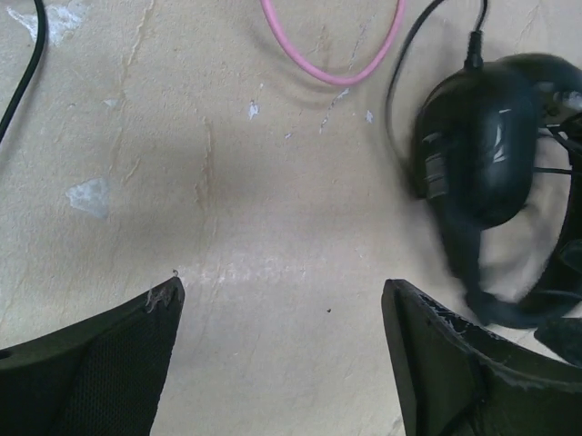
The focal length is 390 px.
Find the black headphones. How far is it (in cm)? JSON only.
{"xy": [521, 95], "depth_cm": 19.2}
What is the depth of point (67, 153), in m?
0.16
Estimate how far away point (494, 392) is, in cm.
6.9
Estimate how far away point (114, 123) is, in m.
0.17
